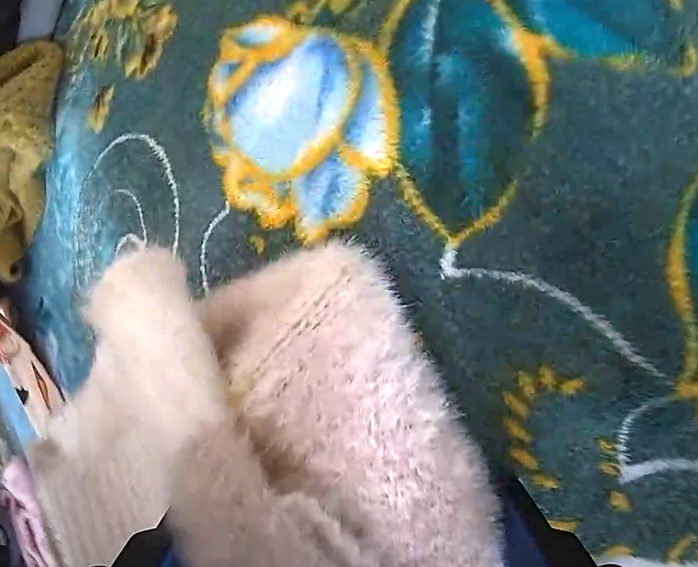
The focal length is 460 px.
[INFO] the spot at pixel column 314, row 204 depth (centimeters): 13
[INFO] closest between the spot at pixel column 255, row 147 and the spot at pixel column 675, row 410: spot at pixel column 675, row 410
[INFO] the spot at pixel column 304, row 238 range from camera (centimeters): 13
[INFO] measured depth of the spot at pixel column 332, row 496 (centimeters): 10
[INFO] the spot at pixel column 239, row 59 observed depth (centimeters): 14
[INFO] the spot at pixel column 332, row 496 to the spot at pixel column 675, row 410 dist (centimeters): 8
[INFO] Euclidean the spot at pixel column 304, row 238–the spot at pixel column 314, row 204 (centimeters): 1
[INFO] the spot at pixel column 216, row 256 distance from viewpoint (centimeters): 16
